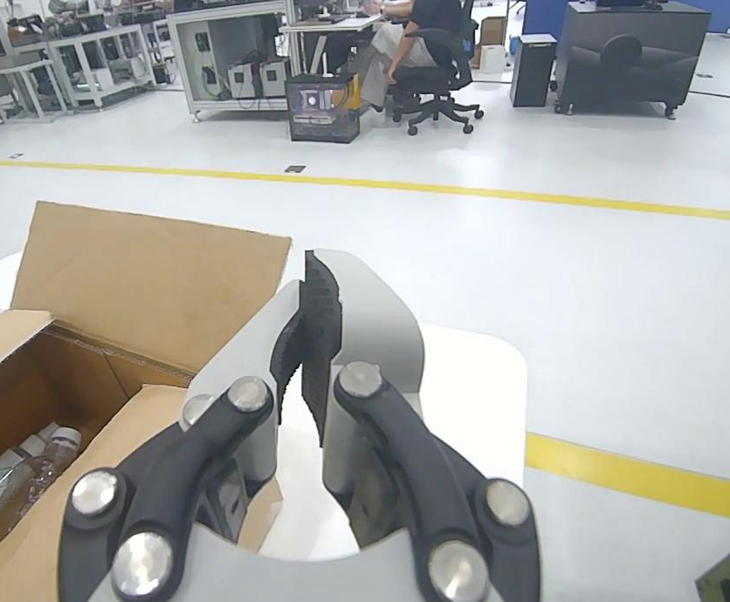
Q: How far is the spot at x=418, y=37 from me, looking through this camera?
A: 8.7 feet
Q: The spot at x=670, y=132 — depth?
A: 9.2 feet
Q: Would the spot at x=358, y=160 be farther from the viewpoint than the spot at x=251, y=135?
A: No
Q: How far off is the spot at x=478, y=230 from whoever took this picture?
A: 6.4 feet
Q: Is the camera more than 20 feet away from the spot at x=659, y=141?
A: No
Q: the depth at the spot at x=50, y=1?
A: 12.6 feet
